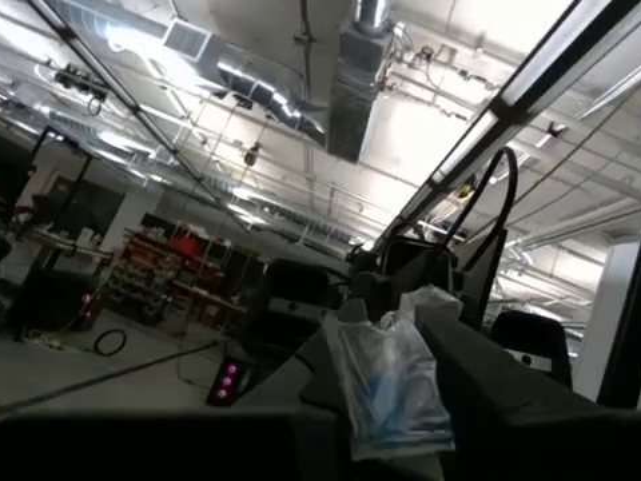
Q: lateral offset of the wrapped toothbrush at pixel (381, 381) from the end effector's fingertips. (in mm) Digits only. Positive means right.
-5
